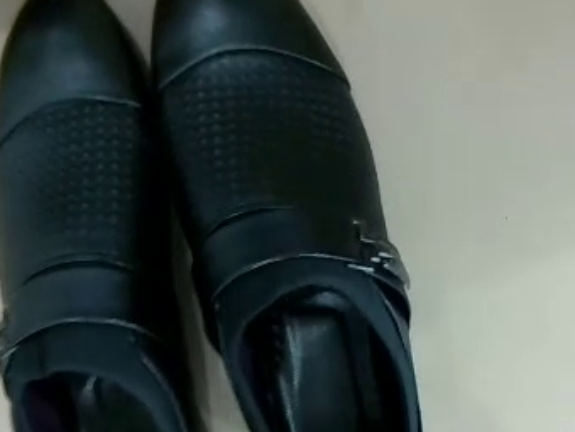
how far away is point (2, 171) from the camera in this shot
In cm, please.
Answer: 25.0
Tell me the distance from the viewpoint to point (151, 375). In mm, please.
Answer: 207
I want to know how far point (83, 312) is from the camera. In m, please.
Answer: 0.205
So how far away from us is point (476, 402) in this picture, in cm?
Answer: 31.0
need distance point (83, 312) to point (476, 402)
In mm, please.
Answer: 214
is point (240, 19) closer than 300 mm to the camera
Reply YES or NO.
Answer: YES
